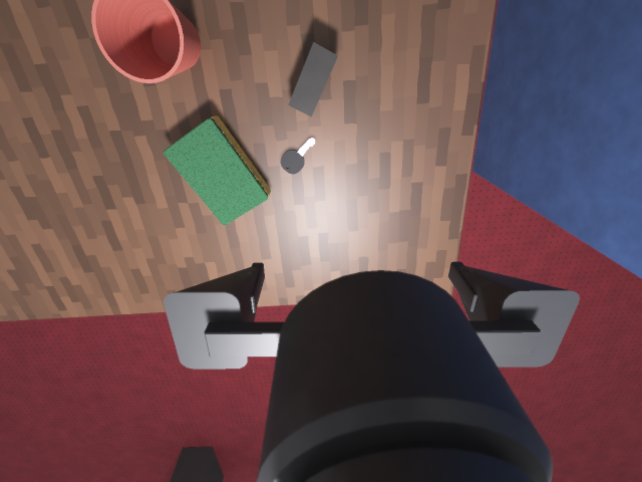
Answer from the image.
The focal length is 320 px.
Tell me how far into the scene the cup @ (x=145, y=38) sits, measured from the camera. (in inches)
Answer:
12.3 in from the camera.
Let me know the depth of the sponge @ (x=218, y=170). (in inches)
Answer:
Maybe 14.1 in.
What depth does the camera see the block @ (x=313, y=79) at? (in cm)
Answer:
I'd estimate 31.0 cm.
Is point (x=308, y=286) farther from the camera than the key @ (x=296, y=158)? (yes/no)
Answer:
yes
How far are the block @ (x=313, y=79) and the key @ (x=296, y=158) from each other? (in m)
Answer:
About 0.091 m.
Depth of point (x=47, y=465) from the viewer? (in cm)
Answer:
Close to 183.4 cm.
